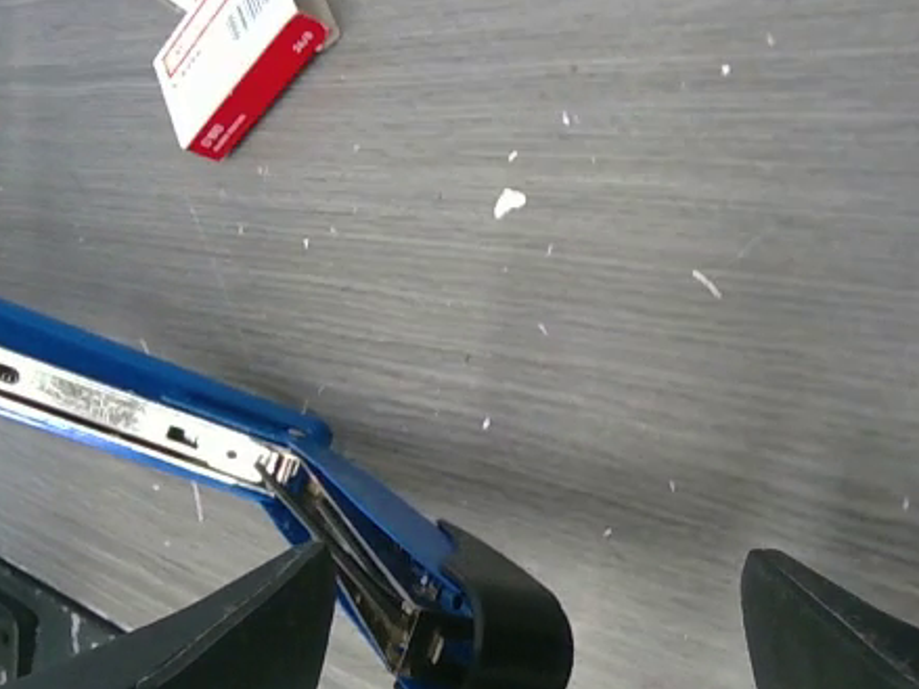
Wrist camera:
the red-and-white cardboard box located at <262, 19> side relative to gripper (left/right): left
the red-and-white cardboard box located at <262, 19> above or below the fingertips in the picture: above
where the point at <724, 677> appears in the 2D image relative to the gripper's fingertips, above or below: below
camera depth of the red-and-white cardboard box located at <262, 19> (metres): 0.254
